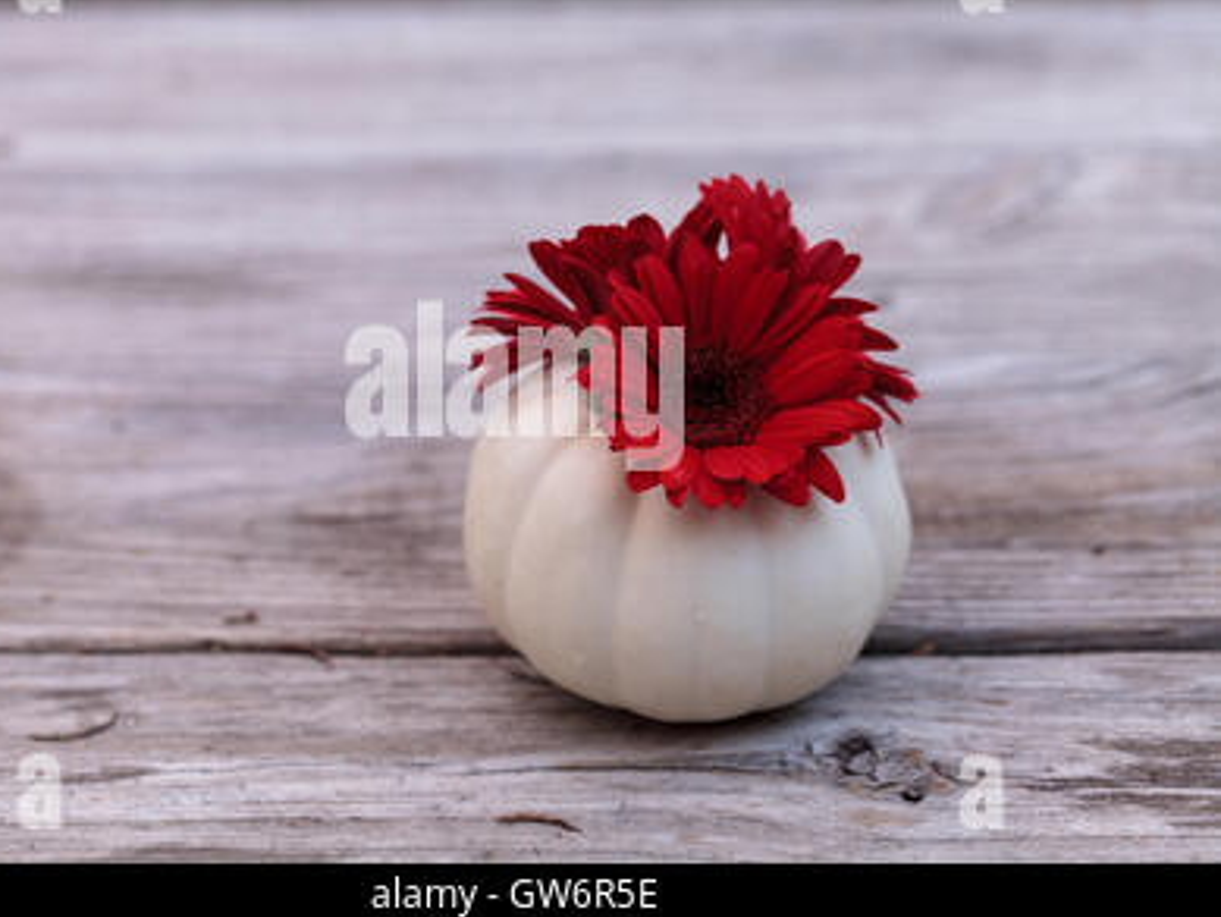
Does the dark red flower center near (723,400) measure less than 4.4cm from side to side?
Yep.
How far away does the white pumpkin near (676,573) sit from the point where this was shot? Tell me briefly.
From the viewpoint of this photo, the white pumpkin near (676,573) is 54.0cm away.
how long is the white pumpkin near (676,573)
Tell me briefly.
End to end, the white pumpkin near (676,573) spans about 9.1cm.
